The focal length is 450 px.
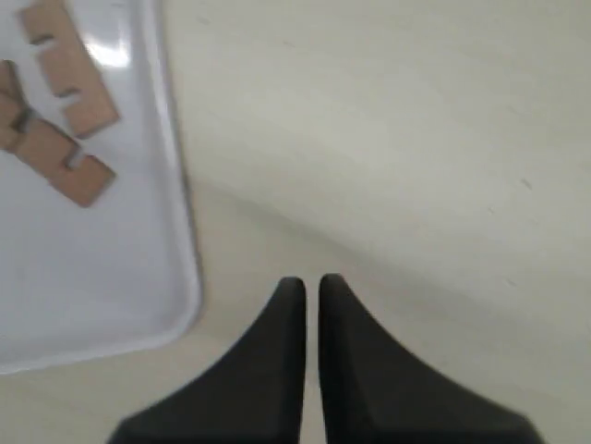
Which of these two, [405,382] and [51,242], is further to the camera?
[51,242]

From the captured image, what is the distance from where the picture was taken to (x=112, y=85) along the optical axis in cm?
25.3

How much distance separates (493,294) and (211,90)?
0.660 feet

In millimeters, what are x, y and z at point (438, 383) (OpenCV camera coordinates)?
(21, 26, 67)

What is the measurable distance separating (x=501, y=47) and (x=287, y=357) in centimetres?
23.7

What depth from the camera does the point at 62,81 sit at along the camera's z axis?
0.25 m

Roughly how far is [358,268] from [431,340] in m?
0.06

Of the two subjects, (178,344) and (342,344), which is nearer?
(342,344)

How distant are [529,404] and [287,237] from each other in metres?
0.18

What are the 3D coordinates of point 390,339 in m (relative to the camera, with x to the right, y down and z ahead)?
(0.018, 0.025, 0.084)

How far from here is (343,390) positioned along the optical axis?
0.225 feet

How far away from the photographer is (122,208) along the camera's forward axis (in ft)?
0.88

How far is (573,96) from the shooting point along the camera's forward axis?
0.26 metres

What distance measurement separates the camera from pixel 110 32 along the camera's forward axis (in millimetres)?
250

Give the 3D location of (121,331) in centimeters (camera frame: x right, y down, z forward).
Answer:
(-10.4, 7.7, 27.6)

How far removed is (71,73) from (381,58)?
170mm

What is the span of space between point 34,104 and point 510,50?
0.27m

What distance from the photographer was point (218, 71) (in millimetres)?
253

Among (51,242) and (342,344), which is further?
(51,242)

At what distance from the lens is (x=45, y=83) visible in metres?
0.26

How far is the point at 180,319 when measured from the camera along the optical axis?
272mm
